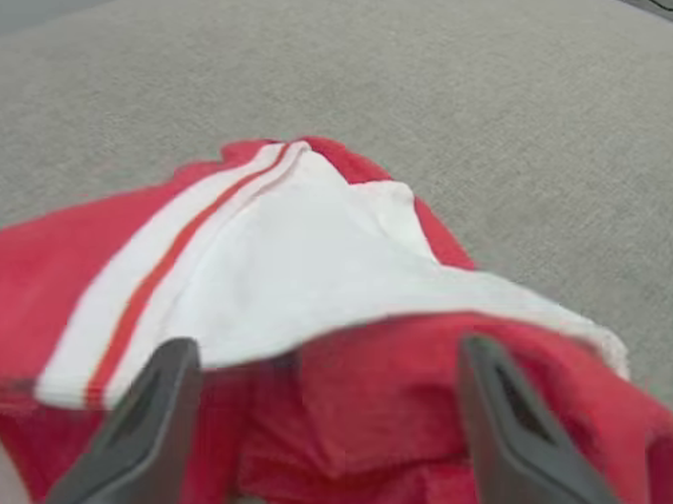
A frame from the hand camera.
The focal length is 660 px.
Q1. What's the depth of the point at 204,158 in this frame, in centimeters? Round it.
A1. about 29 cm

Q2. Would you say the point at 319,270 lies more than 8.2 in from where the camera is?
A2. no

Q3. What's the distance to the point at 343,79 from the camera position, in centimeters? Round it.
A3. about 36 cm

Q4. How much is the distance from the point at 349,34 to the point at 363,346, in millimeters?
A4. about 303 mm

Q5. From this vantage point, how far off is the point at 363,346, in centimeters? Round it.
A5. about 15 cm

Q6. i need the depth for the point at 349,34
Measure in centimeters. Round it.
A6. about 41 cm

